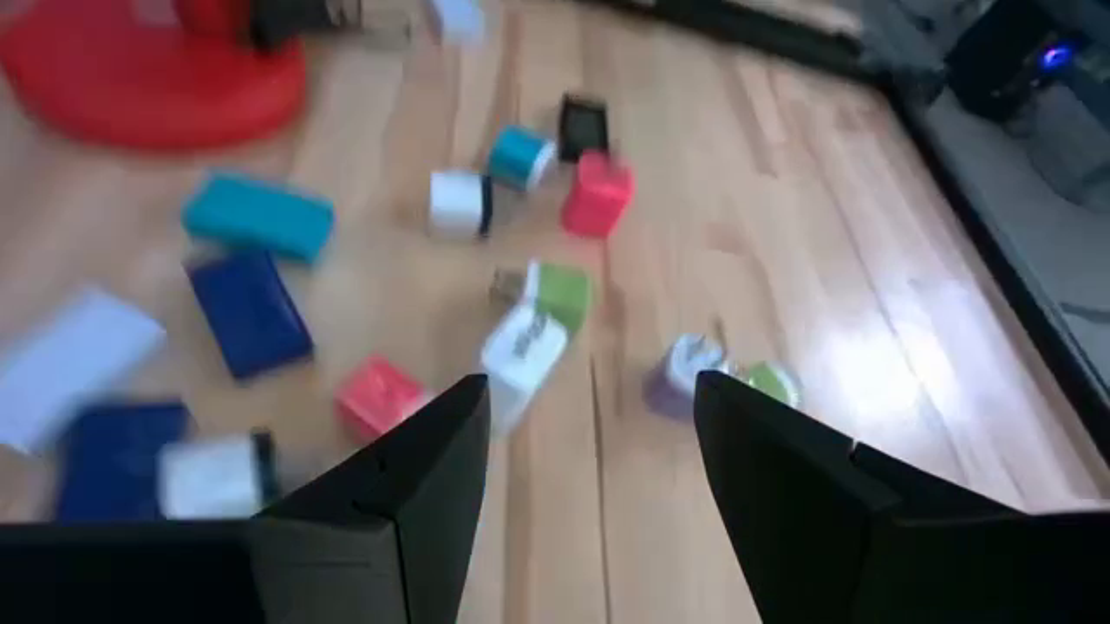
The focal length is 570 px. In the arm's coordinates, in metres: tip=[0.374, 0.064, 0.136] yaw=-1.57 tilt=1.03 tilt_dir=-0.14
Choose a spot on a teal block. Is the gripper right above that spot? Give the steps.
Teal block: pixel (248, 214)
Spot straight below the gripper: (490, 580)
Error right in the image ≈ -0.135 m
Error up in the image ≈ 0.152 m
Image right, in the arm's axes = (cos(yaw), sin(yaw)) = (cos(-1.57), sin(-1.57)) = (0.001, -1.000)
Image up, in the arm's axes = (-sin(yaw), cos(yaw)) = (1.000, 0.001)
Move = error right × image right + error up × image up = -0.135 × (0.001, -1.000) + 0.152 × (1.000, 0.001) = (0.152, 0.135) m
New position = tip + move = (0.374, 0.064) + (0.152, 0.135) = (0.526, 0.199) m
Distance to move = √(0.152² + 0.135²) = 0.203 m
Lined up (within 0.02 m)? 0.203 ≥ 0.02, so no
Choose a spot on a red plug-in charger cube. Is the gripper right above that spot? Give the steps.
Red plug-in charger cube: pixel (599, 198)
Spot straight below the gripper: (490, 580)
Error right in the image ≈ 0.043 m
Error up in the image ≈ 0.199 m
Image right, in the arm's axes = (cos(yaw), sin(yaw)) = (cos(-1.57), sin(-1.57)) = (0.001, -1.000)
Image up, in the arm's axes = (-sin(yaw), cos(yaw)) = (1.000, 0.001)
Move = error right × image right + error up × image up = 0.043 × (0.001, -1.000) + 0.199 × (1.000, 0.001) = (0.199, -0.043) m
New position = tip + move = (0.374, 0.064) + (0.199, -0.043) = (0.573, 0.021) m
Distance to move = √(0.199² + (-0.043)²) = 0.204 m
Lined up (within 0.02 m)? 0.204 ≥ 0.02, so no
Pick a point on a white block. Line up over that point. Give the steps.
White block: pixel (78, 352)
Spot straight below the gripper: (490, 580)
Error right in the image ≈ -0.171 m
Error up in the image ≈ 0.066 m
Image right, in the arm's axes = (cos(yaw), sin(yaw)) = (cos(-1.57), sin(-1.57)) = (0.001, -1.000)
Image up, in the arm's axes = (-sin(yaw), cos(yaw)) = (1.000, 0.001)
Move = error right × image right + error up × image up = -0.171 × (0.001, -1.000) + 0.066 × (1.000, 0.001) = (0.066, 0.171) m
New position = tip + move = (0.374, 0.064) + (0.066, 0.171) = (0.440, 0.235) m
Distance to move = √(0.066² + 0.171²) = 0.183 m
Lined up to begin with (within 0.02 m)? 0.183 ≥ 0.02, so no
